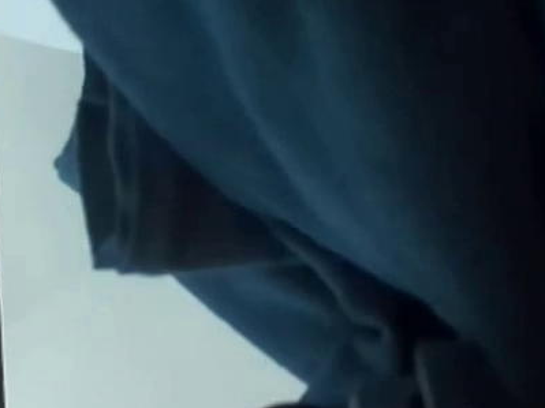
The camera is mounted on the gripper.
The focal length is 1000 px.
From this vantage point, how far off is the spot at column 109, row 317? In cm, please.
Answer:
147.7 centimetres.
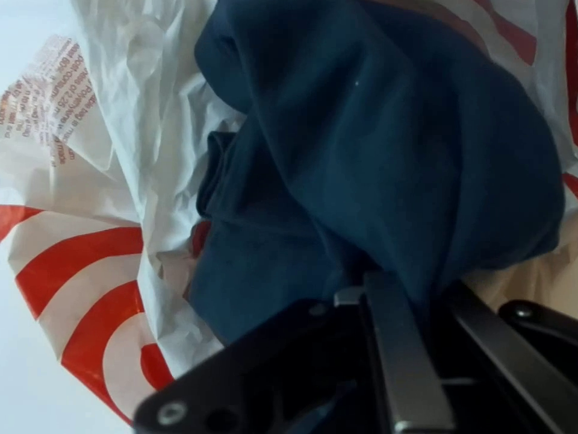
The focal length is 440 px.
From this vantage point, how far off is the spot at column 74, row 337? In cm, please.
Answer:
27.6 centimetres.
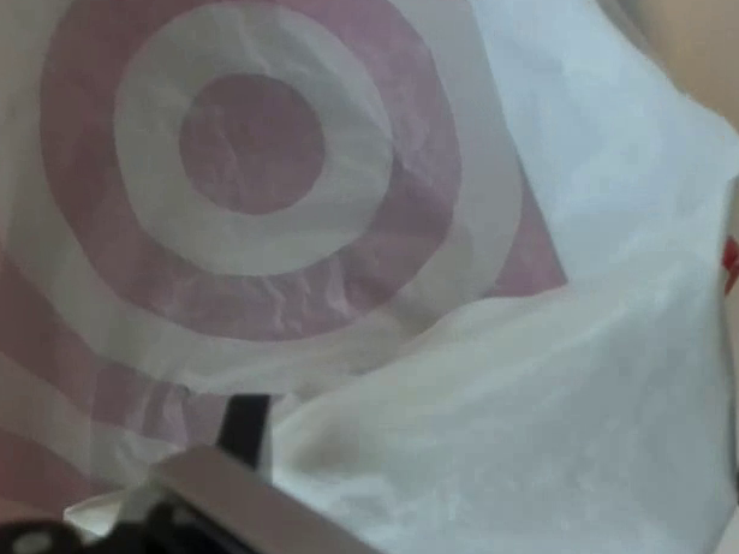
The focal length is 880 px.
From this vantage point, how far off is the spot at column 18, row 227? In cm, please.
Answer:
27.8 centimetres.
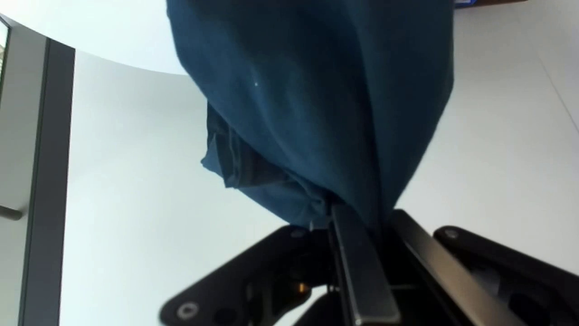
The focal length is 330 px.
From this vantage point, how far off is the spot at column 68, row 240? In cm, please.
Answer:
115.7 centimetres.
